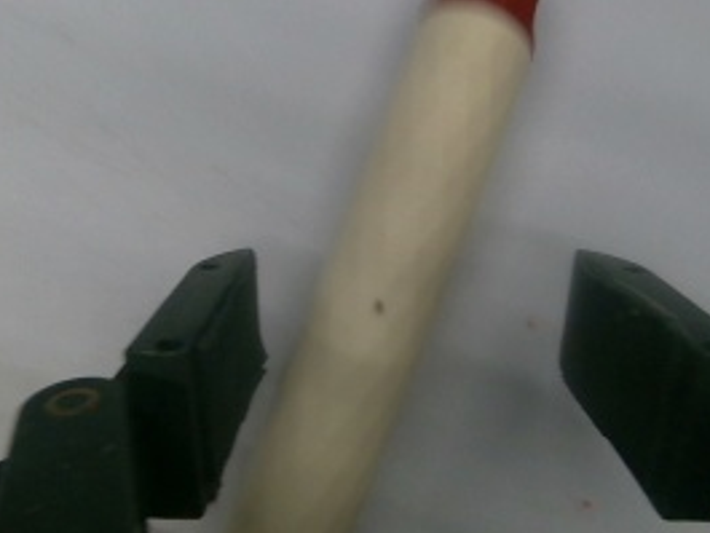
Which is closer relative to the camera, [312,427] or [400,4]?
[312,427]

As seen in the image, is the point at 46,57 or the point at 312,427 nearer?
the point at 312,427

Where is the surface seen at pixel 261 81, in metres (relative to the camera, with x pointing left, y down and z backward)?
(0.021, -0.041, -0.130)

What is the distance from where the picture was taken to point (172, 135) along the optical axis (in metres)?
0.13

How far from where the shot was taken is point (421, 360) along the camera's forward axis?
0.12 m

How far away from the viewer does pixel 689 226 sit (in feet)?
0.42

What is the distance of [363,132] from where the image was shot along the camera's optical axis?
128 millimetres

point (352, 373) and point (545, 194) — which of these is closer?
point (352, 373)

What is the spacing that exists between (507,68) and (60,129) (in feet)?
0.31

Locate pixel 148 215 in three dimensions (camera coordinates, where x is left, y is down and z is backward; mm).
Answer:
(43, -11, -123)

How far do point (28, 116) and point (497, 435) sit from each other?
0.392 feet

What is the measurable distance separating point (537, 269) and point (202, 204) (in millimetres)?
72

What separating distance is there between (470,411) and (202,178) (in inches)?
2.91

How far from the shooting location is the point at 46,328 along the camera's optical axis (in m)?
0.12

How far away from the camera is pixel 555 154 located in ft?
0.42

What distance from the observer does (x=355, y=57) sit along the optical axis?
13.2cm

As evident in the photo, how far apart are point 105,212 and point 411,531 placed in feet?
0.29

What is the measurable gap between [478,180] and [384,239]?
0.075 ft

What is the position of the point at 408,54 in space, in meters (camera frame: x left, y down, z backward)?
(-0.012, -0.048, -0.132)

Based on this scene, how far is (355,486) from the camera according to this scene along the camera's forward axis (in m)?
0.10

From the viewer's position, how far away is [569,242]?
125mm
